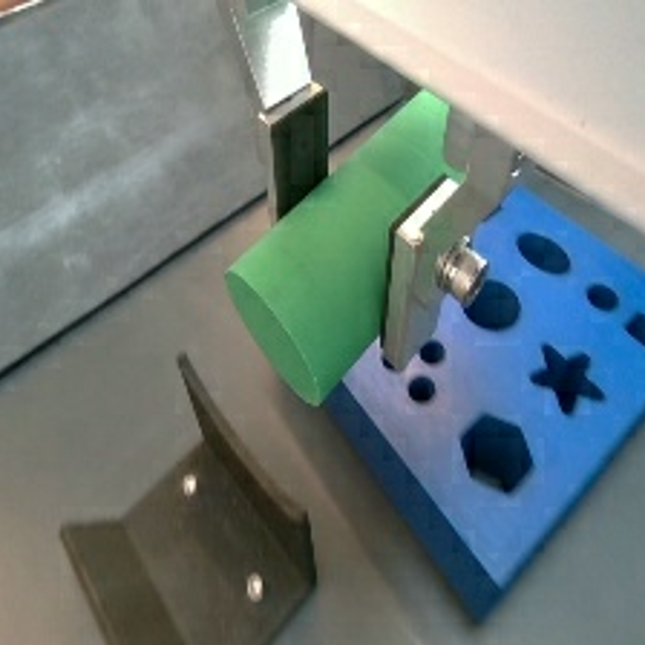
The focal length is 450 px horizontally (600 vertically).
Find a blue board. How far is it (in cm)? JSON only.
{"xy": [488, 441], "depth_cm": 29.7}
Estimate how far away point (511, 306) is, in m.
0.341
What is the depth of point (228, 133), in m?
0.481
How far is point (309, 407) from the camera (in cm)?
35.2
